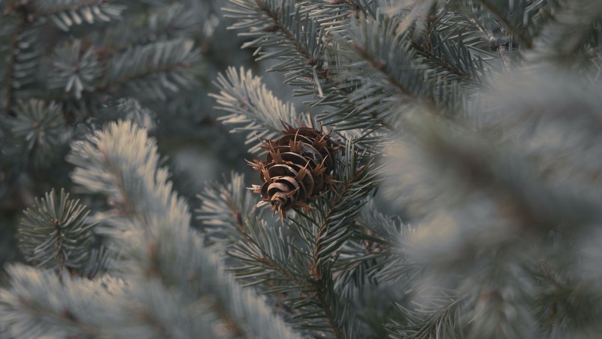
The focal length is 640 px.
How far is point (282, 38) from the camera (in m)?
0.332
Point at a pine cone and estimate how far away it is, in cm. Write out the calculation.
Position in the image: (295, 168)
Endpoints: (259, 205), (321, 132)
Apparent size = √((321 - 259)² + (205 - 132)²) = 96 px
Actual size ≈ 5.1 cm
Depth = focal length · actual size / apparent size = 640 · 5.1 / 96 = 34.0 cm
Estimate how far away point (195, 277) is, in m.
0.266
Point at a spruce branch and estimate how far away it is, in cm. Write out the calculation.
Position in the image: (152, 69)
Endpoints: (98, 86), (199, 58)
Apparent size = √((199 - 98)² + (86 - 58)²) = 105 px
Actual size ≈ 8.7 cm
Depth = focal length · actual size / apparent size = 640 · 8.7 / 105 = 53.0 cm
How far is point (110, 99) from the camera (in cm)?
52.6
